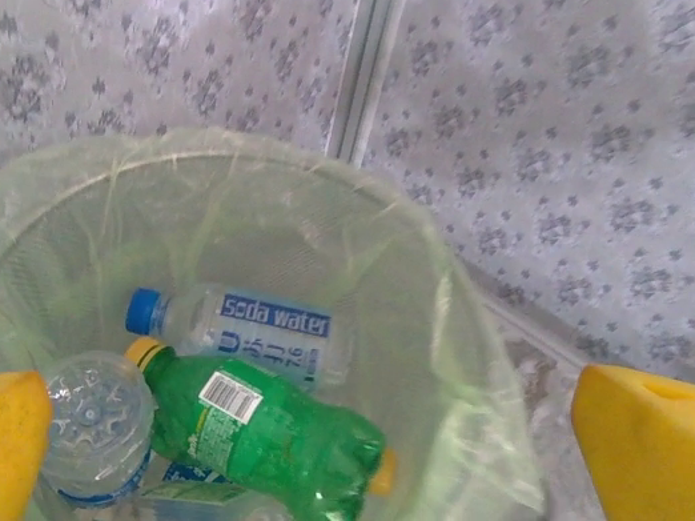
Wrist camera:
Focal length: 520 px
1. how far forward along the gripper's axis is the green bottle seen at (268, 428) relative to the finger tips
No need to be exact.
I'd say 13 centimeters.
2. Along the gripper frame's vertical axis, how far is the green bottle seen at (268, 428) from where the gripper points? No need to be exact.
Move 15 centimeters down.
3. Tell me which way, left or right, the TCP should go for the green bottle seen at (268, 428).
I'm going with left.
